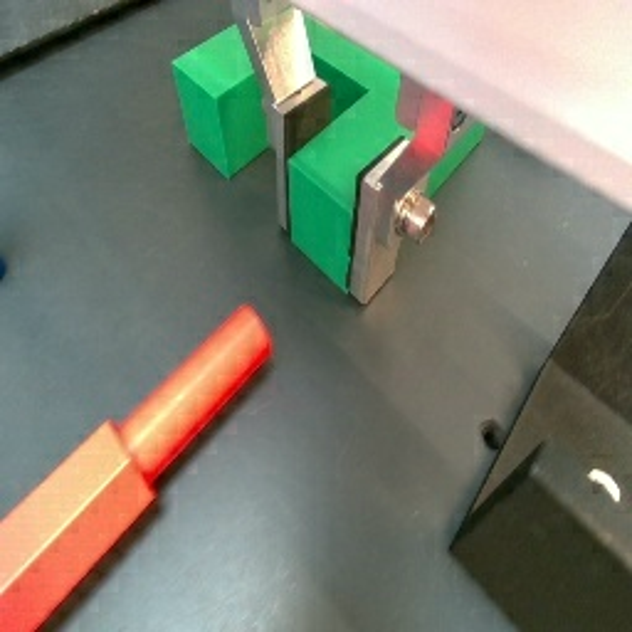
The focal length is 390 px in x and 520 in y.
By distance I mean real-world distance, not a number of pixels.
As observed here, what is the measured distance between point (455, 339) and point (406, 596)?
0.215 feet

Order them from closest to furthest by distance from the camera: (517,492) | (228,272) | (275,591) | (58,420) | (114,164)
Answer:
(517,492) < (275,591) < (58,420) < (228,272) < (114,164)

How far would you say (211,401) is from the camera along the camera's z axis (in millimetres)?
110

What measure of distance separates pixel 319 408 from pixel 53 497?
73 mm

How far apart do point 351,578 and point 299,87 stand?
0.121 metres

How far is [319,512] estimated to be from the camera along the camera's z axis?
0.109m

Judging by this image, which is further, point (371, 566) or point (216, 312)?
point (216, 312)

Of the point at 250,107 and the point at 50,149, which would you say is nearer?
the point at 250,107

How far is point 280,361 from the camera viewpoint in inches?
5.16

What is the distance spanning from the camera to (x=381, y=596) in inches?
3.94

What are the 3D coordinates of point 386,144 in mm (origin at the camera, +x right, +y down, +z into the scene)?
(29, -49, 144)

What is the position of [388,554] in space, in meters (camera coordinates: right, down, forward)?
(0.022, 0.048, 0.105)

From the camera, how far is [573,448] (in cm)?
11.0

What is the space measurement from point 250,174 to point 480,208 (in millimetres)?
101

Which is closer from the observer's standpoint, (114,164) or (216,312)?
(216,312)

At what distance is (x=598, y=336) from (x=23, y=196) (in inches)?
8.78

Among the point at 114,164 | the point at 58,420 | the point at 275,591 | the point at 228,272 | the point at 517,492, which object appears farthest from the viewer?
the point at 114,164

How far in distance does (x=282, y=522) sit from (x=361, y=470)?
26 mm

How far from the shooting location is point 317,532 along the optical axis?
10.7cm

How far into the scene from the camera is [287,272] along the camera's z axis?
0.486 feet

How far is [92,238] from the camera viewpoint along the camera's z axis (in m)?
0.156

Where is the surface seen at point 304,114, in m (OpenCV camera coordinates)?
(-0.001, -0.056, 0.141)

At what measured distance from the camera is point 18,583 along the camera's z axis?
84mm
